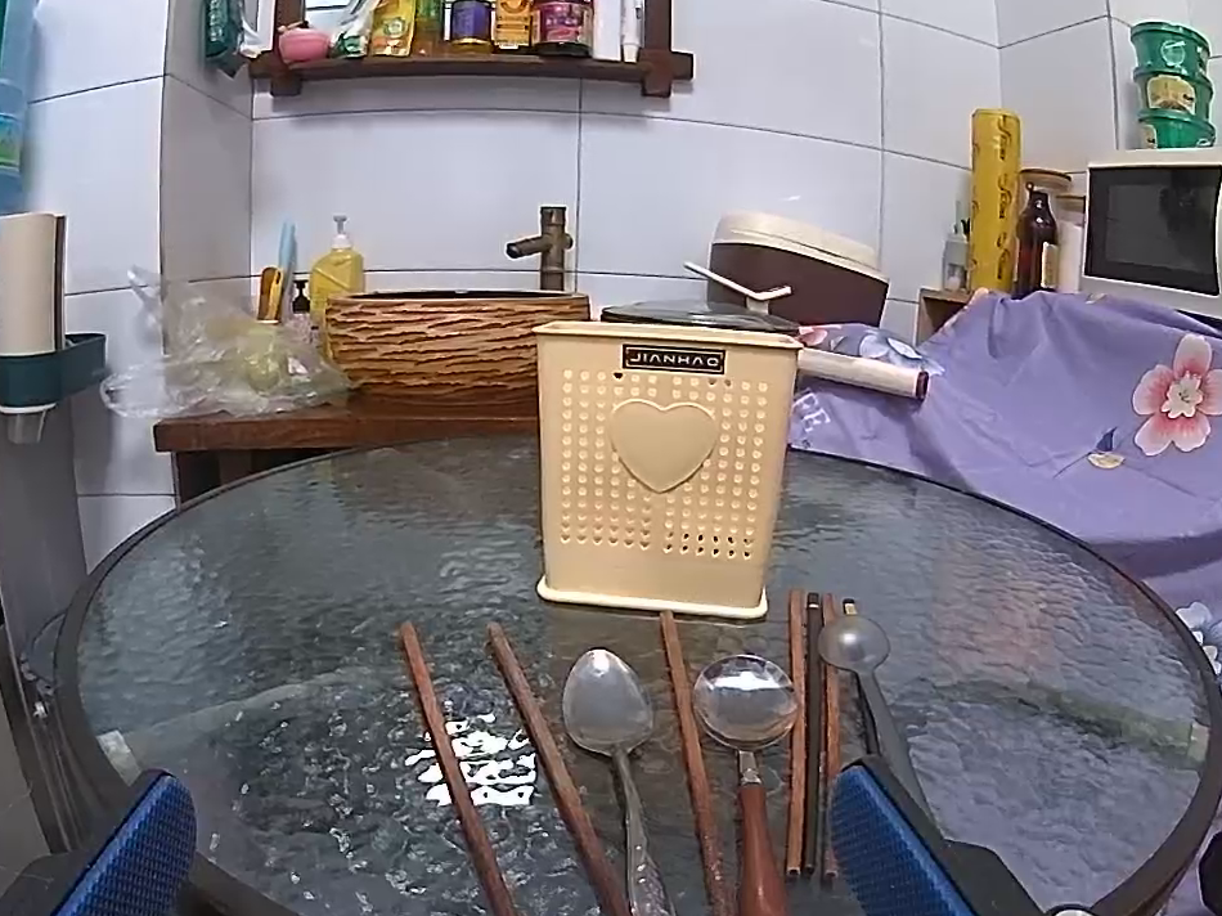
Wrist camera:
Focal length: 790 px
<question>Which vertical rule-of-thirds line is the small ladle-like spoon at [852, 641] nearer to: left or right?
a: right b: left</question>
<answer>a: right</answer>
<question>Sliding the metal spoon at [610, 719] toward the small ladle-like spoon at [852, 641]? Push it right or left, as the camera sees it?
a: left b: right</question>
<answer>b: right</answer>
